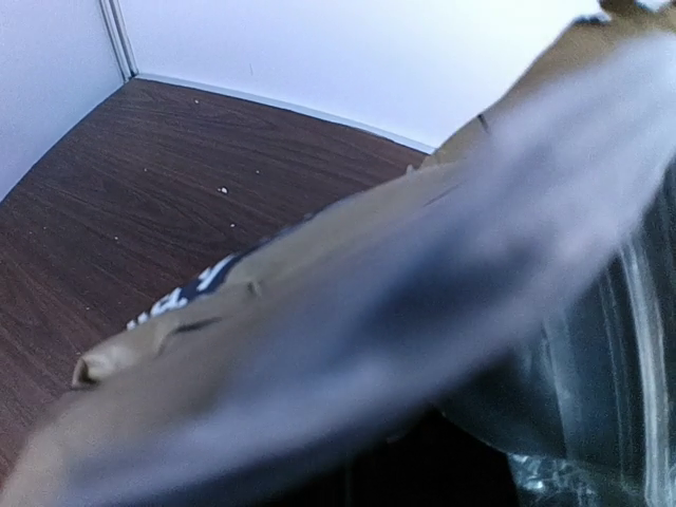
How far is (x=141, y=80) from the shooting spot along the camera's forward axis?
54.6cm

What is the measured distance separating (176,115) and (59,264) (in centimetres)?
28.1

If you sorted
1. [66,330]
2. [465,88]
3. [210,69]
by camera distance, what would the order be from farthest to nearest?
1. [210,69]
2. [465,88]
3. [66,330]

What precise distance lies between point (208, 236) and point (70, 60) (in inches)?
18.47

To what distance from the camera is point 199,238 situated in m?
0.365

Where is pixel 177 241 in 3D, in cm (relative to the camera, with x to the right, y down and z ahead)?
(-17.9, -1.1, 36.1)

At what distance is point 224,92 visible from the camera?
1.723 ft

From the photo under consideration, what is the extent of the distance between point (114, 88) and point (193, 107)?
0.254m

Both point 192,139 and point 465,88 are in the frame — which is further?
point 192,139

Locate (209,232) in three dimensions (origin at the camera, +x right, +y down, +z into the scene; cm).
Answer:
(-14.5, -2.0, 37.0)

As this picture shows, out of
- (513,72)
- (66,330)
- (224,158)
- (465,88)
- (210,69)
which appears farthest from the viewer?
(210,69)

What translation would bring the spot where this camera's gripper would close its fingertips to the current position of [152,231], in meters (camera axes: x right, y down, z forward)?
(-0.217, -0.076, 0.274)

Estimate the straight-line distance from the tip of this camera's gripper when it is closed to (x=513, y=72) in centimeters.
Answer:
42.1

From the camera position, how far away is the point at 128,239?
1.176ft

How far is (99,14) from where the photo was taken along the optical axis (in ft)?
1.474

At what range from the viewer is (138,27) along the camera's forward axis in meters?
0.490

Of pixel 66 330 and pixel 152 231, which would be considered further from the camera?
pixel 152 231

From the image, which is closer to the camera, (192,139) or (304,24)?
(304,24)

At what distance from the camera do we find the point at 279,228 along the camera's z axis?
380 millimetres

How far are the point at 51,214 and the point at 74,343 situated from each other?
0.668ft

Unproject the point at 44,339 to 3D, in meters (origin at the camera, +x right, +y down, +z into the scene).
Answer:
(-0.319, 0.095, 0.283)

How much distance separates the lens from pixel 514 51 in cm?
33.2

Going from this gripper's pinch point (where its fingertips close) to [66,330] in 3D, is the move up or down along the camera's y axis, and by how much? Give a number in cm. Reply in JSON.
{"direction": "down", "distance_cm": 2.8}

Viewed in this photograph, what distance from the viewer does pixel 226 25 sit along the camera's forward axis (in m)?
0.445

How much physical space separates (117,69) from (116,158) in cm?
28.9

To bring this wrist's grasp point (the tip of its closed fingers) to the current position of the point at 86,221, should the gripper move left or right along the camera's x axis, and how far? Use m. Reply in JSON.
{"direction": "left", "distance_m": 0.323}

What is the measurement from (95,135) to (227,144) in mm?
244
